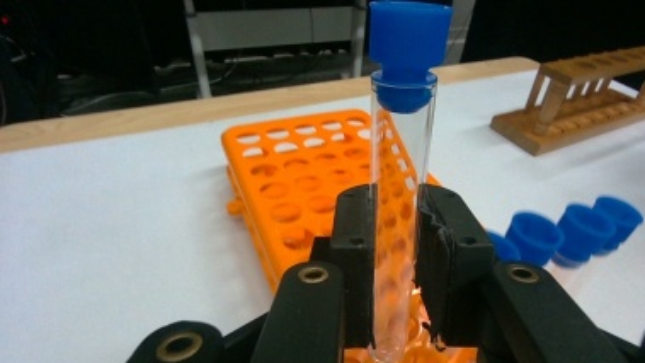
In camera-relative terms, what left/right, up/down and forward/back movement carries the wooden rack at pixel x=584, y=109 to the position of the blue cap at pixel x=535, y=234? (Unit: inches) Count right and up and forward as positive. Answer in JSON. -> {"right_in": -8.7, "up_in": -5.0, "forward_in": -13.3}
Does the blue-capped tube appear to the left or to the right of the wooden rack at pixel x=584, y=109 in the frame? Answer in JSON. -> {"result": "left"}
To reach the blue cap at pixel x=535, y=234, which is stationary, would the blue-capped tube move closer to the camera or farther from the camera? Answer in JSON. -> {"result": "farther"}
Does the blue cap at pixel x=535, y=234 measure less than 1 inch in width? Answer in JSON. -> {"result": true}
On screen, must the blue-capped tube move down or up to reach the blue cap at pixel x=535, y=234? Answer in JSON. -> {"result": "down"}
